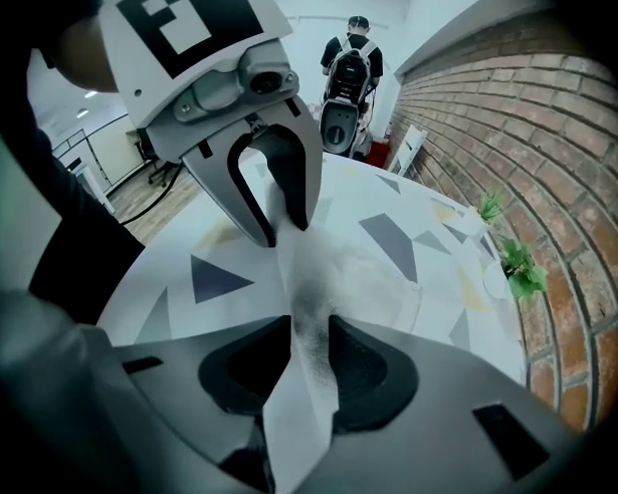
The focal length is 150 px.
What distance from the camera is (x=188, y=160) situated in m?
0.072

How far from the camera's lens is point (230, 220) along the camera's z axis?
0.183m

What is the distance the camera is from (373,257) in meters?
0.170

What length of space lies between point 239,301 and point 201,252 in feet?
0.249

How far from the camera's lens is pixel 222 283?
0.133 m

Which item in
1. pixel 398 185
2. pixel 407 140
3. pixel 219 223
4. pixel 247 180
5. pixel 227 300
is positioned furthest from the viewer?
pixel 407 140

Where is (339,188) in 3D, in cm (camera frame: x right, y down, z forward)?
(5.2, -10.3, 25.3)

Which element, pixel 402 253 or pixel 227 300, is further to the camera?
pixel 402 253

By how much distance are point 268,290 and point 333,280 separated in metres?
0.061

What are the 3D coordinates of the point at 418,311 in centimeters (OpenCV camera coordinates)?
(11.7, 7.0, 13.5)

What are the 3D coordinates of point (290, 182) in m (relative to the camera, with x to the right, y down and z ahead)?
(-0.017, -0.061, 0.136)

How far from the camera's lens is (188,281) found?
12.9 centimetres

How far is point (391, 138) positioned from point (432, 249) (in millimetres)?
1880

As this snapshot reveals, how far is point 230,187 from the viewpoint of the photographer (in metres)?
0.094

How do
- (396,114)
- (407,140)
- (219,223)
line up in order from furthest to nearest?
1. (396,114)
2. (407,140)
3. (219,223)

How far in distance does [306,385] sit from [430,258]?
8.49 inches

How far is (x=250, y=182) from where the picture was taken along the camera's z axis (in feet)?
0.787

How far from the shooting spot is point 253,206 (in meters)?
0.111

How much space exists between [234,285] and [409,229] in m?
0.248

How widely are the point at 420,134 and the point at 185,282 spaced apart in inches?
41.25

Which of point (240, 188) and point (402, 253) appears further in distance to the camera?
point (402, 253)

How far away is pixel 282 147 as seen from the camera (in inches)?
4.60
